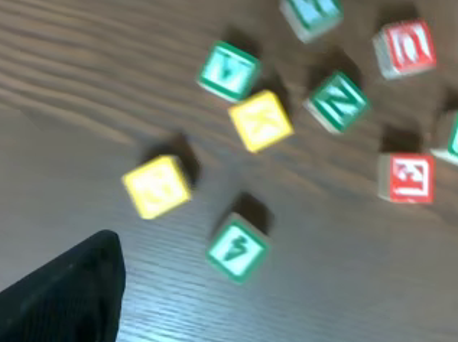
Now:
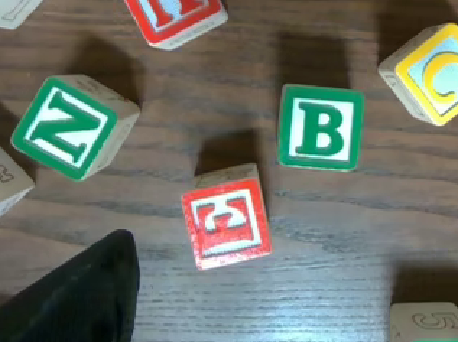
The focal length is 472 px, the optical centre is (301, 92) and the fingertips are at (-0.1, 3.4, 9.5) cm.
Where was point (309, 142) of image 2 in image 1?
out of view
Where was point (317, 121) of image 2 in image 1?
out of view
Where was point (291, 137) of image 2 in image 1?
[455, 139]
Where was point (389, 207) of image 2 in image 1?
out of view
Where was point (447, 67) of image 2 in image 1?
out of view
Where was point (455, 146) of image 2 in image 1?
out of view
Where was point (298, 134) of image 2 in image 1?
out of view
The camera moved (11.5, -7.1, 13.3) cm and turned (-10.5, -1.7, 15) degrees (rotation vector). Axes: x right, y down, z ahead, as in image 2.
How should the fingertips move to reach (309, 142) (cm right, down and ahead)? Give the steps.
In image 1: out of view, so can't triangulate
Depth ~ 17.6 cm
Right of the camera = (x - centre x) * depth / focal length = (309 - 301) * 17.6 / 472 = 0.3 cm
Down from the camera = (y - centre y) * depth / focal length = (142 - 92) * 17.6 / 472 = 1.9 cm
From the fingertips = (right, down, depth) - fingertips = (0.3, 1.9, 17.6) - (-0.1, 3.4, 9.5) = (0.4, -1.5, 8.1) cm
Is that point where the fingertips would close? no
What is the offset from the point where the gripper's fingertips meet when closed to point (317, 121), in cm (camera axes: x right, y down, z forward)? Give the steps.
In image 1: out of view, so can't triangulate
Depth ~ 17.6 cm
Right of the camera = (x - centre x) * depth / focal length = (317 - 301) * 17.6 / 472 = 0.6 cm
Down from the camera = (y - centre y) * depth / focal length = (121 - 92) * 17.6 / 472 = 1.1 cm
From the fingertips = (right, down, depth) - fingertips = (0.6, 1.1, 17.6) - (-0.1, 3.4, 9.5) = (0.7, -2.3, 8.1) cm
Is that point where the fingertips would close? no
